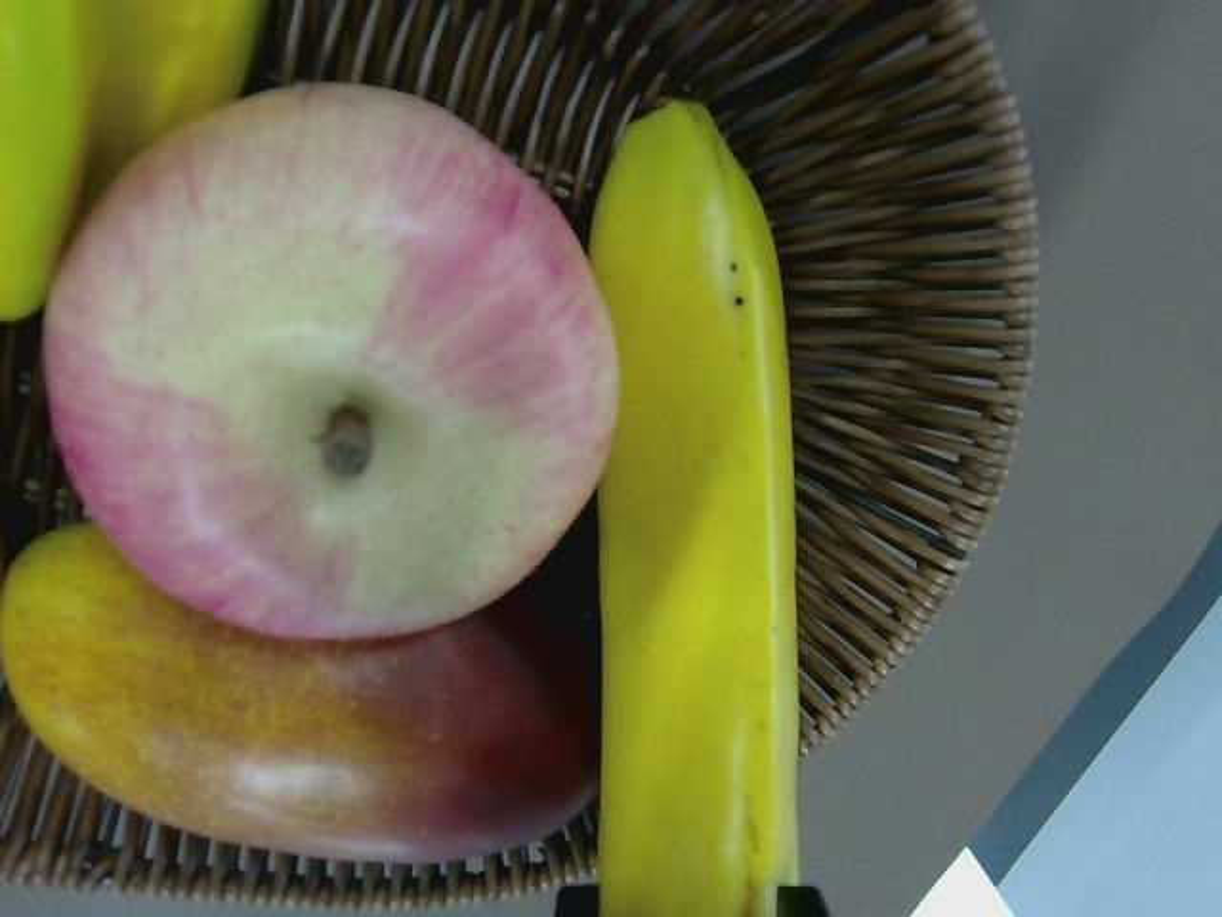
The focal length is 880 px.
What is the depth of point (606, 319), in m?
0.133
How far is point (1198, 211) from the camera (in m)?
0.203
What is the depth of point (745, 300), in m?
0.128
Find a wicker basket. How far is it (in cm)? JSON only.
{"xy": [867, 115], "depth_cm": 15.8}
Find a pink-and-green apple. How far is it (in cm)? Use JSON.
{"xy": [329, 344], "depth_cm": 11.0}
